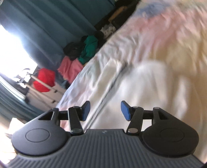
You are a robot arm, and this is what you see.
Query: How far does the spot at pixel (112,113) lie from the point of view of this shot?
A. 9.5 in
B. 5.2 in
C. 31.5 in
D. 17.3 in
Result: A
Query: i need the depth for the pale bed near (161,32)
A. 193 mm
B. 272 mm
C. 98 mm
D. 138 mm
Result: B
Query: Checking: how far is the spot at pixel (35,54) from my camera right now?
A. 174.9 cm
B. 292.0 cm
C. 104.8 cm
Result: C
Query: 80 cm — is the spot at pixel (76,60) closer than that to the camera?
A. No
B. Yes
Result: A
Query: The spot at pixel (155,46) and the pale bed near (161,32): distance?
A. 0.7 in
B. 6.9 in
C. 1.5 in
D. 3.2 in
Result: D
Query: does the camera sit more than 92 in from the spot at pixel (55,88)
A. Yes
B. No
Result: B
